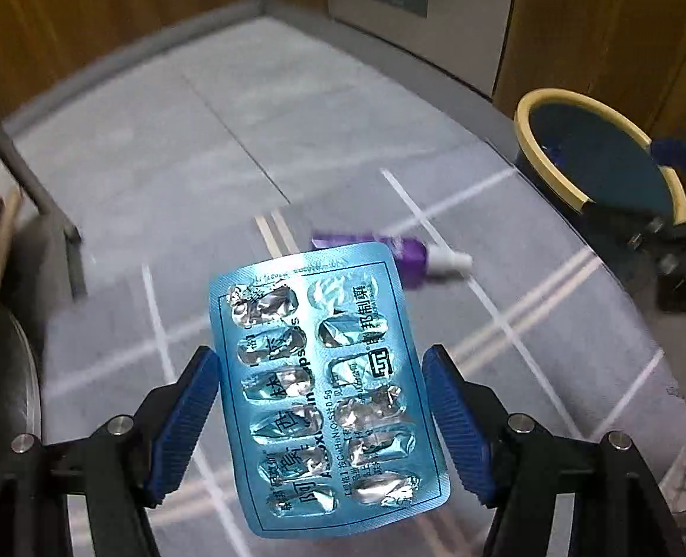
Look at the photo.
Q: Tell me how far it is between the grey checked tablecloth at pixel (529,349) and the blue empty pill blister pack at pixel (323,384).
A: About 21.3 cm.
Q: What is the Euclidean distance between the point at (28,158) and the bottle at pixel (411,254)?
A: Looks like 125.1 cm.
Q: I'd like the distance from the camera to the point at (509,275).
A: Maybe 29.0 cm.
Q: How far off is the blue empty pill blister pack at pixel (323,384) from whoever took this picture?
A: Close to 11.2 cm.
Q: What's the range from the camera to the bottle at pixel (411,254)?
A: Looks like 27.1 cm.
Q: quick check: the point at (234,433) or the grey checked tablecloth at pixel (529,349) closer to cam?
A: I'd say the point at (234,433).
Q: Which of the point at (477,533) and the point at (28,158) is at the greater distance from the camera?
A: That's the point at (28,158).
